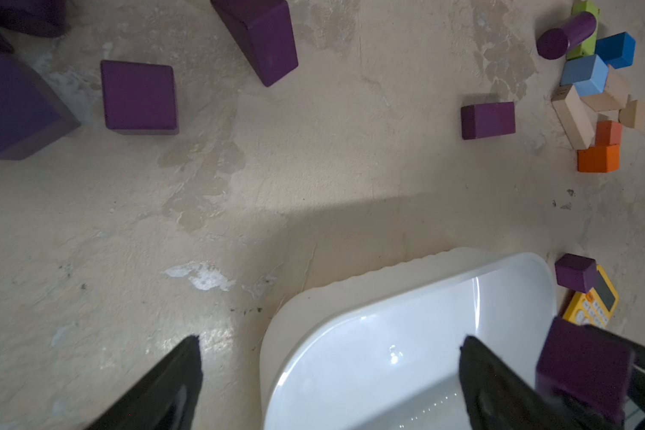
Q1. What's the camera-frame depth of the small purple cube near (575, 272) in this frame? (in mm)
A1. 335 millimeters

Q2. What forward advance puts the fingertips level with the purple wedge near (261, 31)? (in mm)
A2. 120 millimeters

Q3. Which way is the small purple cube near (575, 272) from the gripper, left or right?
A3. right

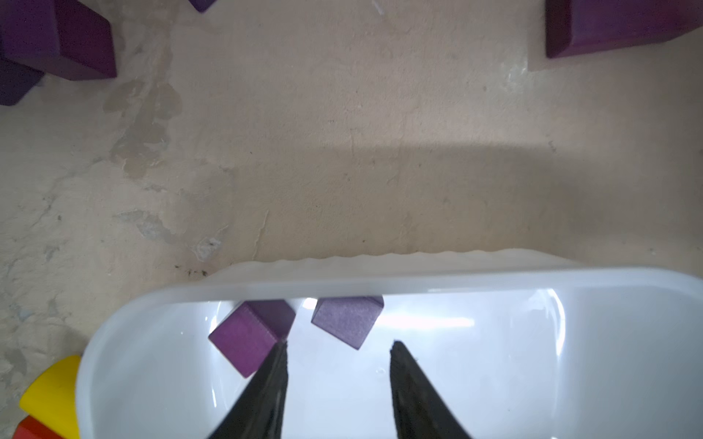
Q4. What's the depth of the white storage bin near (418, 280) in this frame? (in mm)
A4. 79 millimeters

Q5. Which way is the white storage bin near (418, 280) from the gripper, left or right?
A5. right

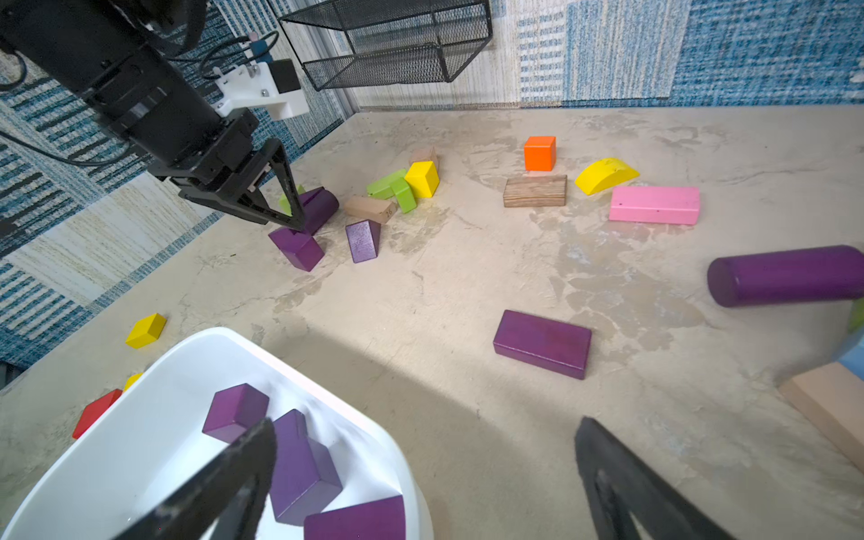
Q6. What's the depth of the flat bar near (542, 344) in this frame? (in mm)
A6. 204 millimeters

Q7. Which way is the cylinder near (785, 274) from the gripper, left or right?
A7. right

